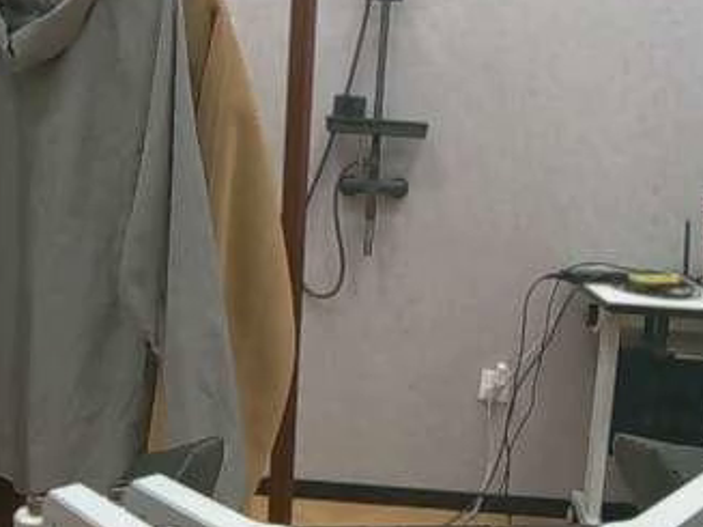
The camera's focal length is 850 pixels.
**Quick check: how far is point 345,44 from point 332,295 (m)?**
0.71

**Looking at this photo, what's the depth of point 332,295 (m)?**
2.44

**Estimate the camera's range to point 422,123. [m]**
2.26

**I'm wondering how far point 538,375 is from point 422,123. [m]**
0.79

**Is point 256,248 farther from the camera than point 497,160? (Y/N)**
N.

**Distance of point 538,375 from camera < 5 m? (Y/N)**
Y.

**From the camera, how far is point 506,285 (m)?**
2.41

